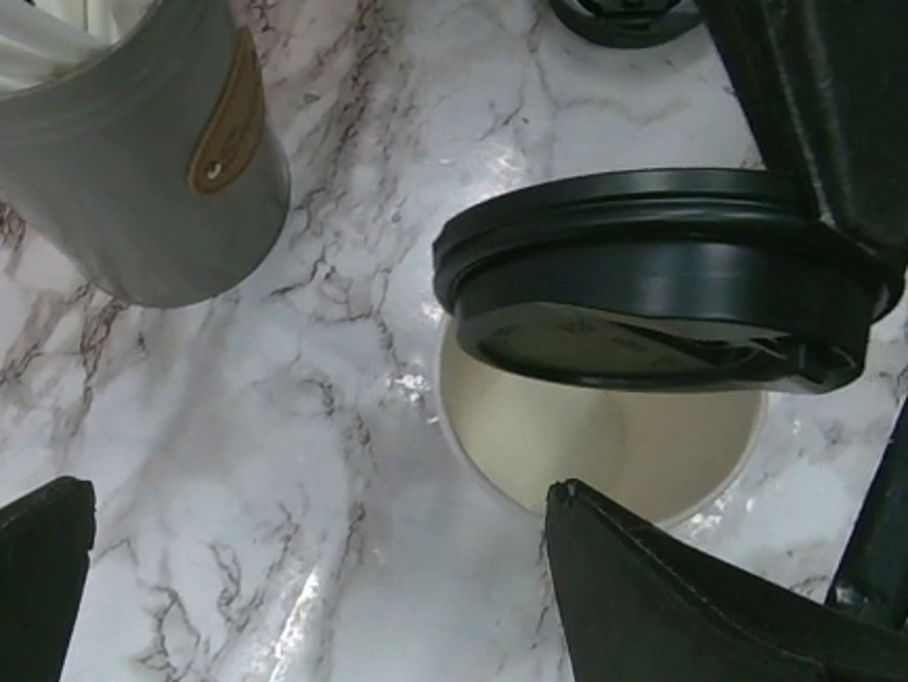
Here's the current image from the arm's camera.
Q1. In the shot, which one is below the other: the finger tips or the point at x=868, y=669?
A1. the point at x=868, y=669

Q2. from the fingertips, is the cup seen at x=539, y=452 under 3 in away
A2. no

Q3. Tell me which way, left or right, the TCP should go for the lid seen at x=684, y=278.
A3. right

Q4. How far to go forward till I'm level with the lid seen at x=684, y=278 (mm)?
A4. 15

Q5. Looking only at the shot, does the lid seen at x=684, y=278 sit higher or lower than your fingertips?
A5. higher

